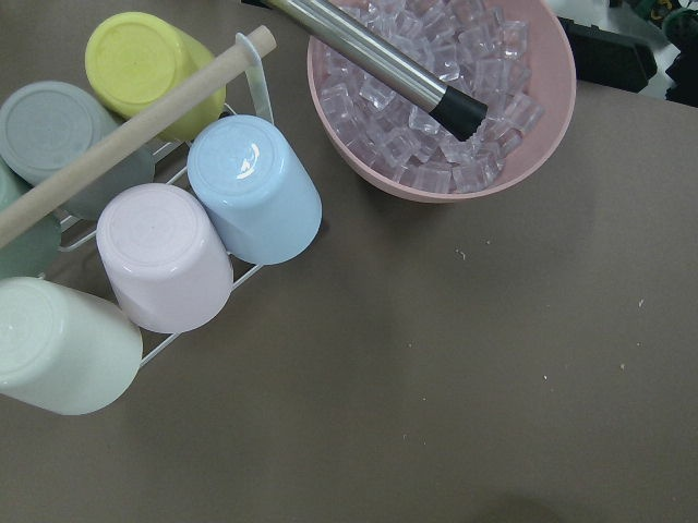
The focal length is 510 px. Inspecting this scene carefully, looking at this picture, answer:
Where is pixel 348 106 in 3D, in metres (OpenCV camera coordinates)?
(-0.001, -0.122, 0.389)

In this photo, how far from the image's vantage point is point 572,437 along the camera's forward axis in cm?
42.5

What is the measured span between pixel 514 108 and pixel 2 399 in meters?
0.466

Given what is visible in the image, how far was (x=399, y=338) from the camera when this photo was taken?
1.401ft

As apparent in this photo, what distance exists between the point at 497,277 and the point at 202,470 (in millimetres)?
291

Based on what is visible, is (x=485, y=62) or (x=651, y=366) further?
(x=651, y=366)

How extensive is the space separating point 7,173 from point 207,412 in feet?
0.737

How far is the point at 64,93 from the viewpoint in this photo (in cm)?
27.4

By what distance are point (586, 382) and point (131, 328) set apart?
0.364 meters

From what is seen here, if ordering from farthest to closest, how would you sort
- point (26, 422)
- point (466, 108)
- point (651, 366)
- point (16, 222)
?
point (651, 366)
point (26, 422)
point (466, 108)
point (16, 222)

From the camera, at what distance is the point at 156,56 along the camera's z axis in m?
0.283

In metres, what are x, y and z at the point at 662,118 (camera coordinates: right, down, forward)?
(0.299, -0.140, 0.484)

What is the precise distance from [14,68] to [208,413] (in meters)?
0.343

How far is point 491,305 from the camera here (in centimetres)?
43.8

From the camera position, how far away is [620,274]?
453 mm

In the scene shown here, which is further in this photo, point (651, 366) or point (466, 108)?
point (651, 366)

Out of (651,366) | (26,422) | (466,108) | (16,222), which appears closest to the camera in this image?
(16,222)

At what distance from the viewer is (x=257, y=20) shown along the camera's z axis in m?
0.467

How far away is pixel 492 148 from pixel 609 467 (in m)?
0.284

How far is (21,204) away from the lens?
249 mm

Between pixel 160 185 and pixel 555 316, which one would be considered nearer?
pixel 160 185

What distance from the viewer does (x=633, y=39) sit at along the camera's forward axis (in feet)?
1.457

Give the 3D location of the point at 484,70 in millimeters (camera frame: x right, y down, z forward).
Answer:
(110, -158, 411)
